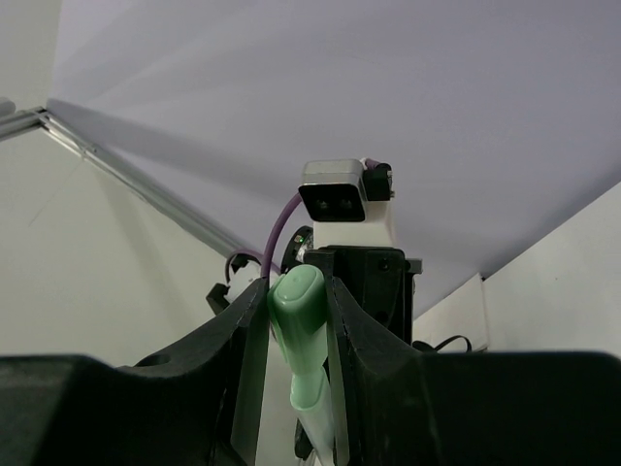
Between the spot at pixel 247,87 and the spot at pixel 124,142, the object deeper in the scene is the spot at pixel 124,142.
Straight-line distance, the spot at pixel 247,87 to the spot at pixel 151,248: 492 millimeters.
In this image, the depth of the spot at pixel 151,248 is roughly 944 millimeters.
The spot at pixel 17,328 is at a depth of 1248 millimeters.
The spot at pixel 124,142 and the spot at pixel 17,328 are 873 millimeters apart.
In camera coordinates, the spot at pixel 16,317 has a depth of 1202 millimeters.
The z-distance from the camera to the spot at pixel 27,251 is 1060 millimeters.
